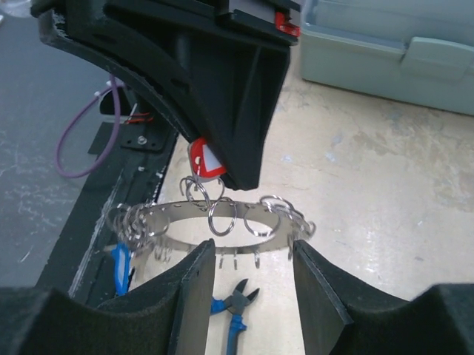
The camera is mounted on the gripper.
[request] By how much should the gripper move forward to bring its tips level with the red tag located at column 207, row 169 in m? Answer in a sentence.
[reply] Along the tool axis, the red tag located at column 207, row 169 sits beyond the tool tip by 0.037 m.
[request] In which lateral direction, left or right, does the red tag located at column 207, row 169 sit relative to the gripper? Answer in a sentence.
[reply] Relative to the end effector, the red tag located at column 207, row 169 falls on the left.
